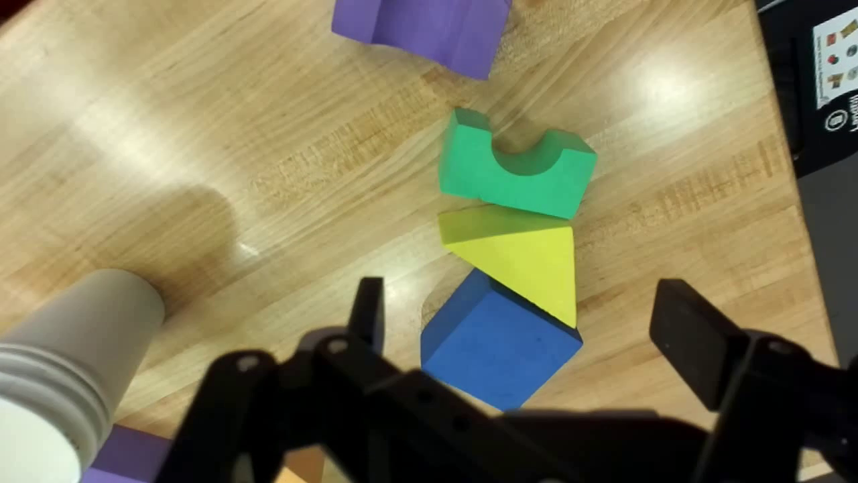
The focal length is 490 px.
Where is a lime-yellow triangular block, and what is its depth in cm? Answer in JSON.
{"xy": [539, 261], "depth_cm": 27.6}
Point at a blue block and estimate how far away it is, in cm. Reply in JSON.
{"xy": [503, 355], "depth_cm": 31.0}
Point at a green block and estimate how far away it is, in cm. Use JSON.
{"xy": [515, 187], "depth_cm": 25.5}
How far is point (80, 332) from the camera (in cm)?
26.0
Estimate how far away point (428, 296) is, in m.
0.332
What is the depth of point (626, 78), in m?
0.266
